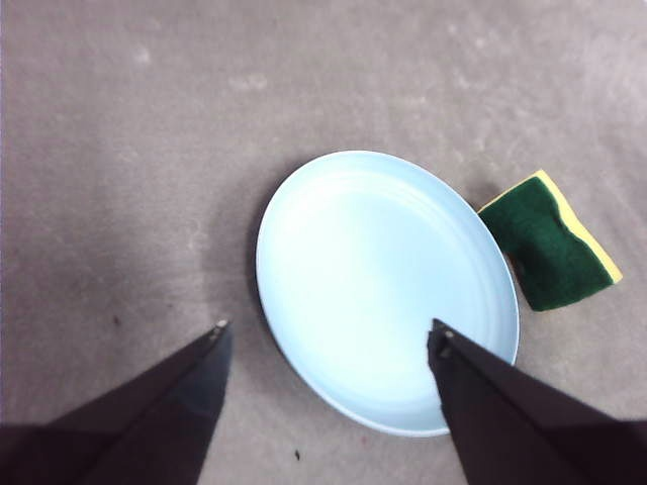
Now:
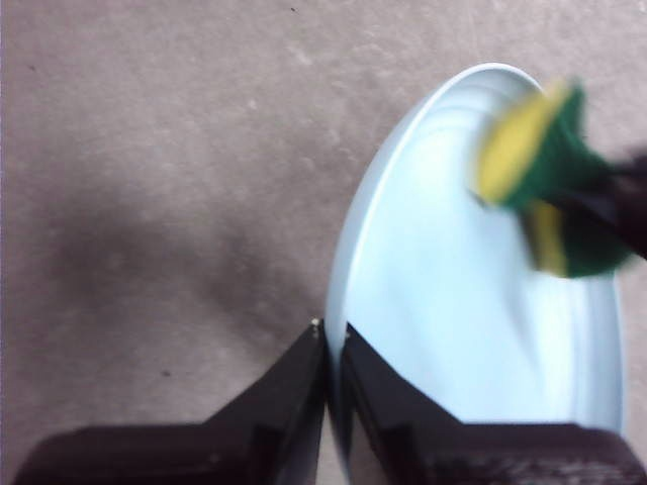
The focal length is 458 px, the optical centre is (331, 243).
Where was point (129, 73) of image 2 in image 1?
[342, 49]
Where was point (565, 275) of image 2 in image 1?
out of view
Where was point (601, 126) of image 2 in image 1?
out of view
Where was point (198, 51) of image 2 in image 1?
[391, 50]
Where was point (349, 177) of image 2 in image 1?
[490, 179]
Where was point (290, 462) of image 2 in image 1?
on the gripper
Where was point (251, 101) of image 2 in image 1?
[424, 99]
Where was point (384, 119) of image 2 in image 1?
[521, 147]
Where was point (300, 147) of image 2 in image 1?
[456, 144]
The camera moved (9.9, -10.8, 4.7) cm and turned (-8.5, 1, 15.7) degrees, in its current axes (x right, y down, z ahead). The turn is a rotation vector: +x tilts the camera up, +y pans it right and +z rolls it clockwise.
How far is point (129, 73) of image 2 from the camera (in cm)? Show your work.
Match in image 1: (342, 49)
Lens distortion: small
With the camera's turn undone = (342, 49) rotated by (8.5, -1, -15.7) degrees = (268, -31)
Disparity in x = 268 - 129 = 139 px
Pixels from centre = 268 - 331 = -63 px
Depth = (focal length · move right - pixels from centre · move ahead) / disparity = (458 · 9.9 - (-63) · 4.7) / 139 = (4534.2 - (-296.1)) / 139 = 4830.3 / 139 = 34.8 cm
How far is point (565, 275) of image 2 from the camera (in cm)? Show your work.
Match in image 1: out of view, so can't triangulate
Depth ≈ 21.4 cm
